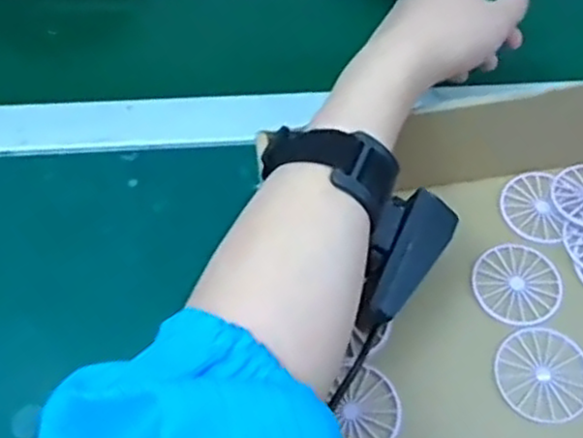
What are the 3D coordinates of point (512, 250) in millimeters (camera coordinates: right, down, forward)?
(132, 18, 420)

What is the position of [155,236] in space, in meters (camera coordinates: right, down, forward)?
(-0.085, 0.010, 0.471)

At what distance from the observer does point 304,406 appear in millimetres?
249

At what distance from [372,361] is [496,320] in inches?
2.90

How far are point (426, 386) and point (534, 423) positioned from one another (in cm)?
5.7

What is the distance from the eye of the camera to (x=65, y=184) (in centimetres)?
47.8

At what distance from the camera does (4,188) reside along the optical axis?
18.71 inches

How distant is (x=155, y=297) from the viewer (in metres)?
0.459

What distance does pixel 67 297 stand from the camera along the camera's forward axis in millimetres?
451

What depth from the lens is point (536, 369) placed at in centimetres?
38.3

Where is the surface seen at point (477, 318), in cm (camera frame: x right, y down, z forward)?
(10.6, 5.5, 40.1)

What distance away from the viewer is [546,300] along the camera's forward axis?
40.3 cm

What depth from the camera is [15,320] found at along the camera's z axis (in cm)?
44.1

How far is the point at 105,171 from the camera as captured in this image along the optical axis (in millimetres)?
482

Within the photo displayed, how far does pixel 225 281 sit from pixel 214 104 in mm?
240
